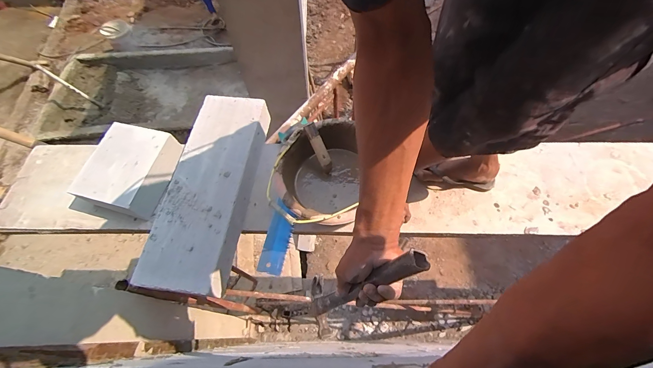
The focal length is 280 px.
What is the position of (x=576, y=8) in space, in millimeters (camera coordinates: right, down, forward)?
(302, -212, 343)

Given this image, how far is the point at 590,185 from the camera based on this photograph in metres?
0.816

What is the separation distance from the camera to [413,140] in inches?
12.62

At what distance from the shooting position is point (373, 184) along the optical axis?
338 mm

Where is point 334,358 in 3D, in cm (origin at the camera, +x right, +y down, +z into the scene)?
(1.8, 40.6, 66.4)

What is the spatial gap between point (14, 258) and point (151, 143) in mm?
1972

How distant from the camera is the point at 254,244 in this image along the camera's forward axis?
2.171 m

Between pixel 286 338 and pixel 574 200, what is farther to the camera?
pixel 286 338

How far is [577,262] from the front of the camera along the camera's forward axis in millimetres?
186

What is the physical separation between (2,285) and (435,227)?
0.899 metres

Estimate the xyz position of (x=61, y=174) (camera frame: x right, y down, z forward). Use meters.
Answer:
(-0.792, -0.028, 0.851)

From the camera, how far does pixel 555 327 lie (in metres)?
0.186

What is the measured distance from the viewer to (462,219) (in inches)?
31.13

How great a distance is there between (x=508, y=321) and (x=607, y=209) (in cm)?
85.4

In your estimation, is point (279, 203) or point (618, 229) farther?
point (279, 203)

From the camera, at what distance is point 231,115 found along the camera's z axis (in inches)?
34.13

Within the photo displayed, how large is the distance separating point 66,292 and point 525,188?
1142 millimetres

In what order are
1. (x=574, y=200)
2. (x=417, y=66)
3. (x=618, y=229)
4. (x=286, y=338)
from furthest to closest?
(x=286, y=338), (x=574, y=200), (x=417, y=66), (x=618, y=229)

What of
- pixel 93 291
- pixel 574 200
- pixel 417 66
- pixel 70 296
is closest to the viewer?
pixel 417 66

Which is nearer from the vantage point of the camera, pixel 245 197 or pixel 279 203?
pixel 279 203

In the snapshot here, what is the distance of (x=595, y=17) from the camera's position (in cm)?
32.9

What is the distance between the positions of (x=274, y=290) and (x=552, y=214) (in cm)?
174.9

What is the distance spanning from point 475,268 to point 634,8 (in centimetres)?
208.4
